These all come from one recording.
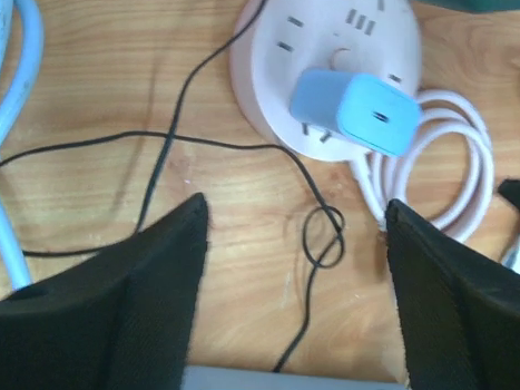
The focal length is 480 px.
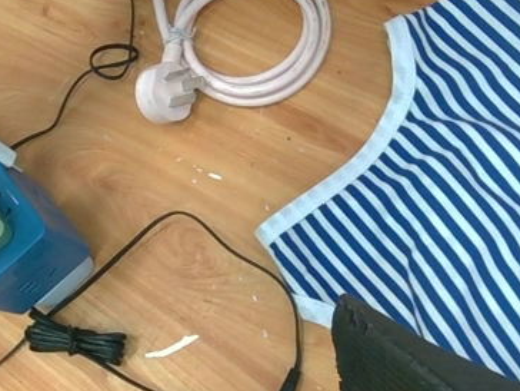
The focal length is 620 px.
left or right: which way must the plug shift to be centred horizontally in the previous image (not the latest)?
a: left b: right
a
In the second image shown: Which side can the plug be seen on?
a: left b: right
a
